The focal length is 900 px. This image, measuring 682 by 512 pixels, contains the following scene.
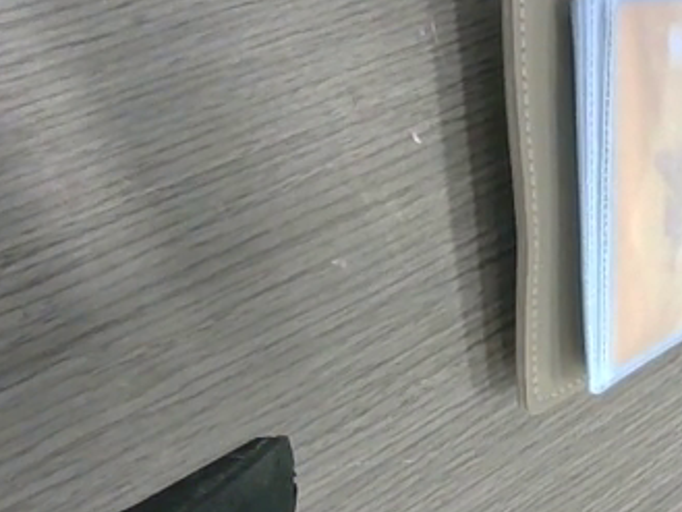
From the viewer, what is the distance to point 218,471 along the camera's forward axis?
0.128 m

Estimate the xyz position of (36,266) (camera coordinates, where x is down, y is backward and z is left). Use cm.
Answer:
(0.3, -17.8, 5.3)

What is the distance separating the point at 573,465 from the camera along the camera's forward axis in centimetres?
24.6

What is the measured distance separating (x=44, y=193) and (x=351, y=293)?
6.4 cm

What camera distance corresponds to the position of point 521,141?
0.633 ft

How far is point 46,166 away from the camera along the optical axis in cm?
17.5

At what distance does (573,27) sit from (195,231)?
8.9 centimetres

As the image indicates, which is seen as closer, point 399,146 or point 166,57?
point 166,57

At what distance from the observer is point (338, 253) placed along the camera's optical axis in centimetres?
20.2

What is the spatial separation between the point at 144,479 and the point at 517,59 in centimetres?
11.7

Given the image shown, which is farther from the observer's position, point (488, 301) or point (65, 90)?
point (488, 301)

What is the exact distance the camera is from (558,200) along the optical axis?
200 millimetres

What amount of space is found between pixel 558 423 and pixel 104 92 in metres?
0.141

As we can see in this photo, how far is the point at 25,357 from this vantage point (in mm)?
180

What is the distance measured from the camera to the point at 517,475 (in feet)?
0.779

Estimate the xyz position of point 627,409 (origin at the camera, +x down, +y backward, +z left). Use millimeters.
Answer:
(45, -251, -84)

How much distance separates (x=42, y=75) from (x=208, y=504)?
3.57 inches

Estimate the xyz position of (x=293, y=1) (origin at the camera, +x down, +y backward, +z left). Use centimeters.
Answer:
(-4.9, -18.7, 0.8)

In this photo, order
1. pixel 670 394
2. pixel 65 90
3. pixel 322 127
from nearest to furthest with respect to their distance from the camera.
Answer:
pixel 65 90 < pixel 322 127 < pixel 670 394

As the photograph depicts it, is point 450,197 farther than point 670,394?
No

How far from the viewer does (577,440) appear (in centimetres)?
24.4

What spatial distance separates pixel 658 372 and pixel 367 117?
0.394 feet

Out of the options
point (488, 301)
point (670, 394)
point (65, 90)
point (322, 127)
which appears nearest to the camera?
point (65, 90)
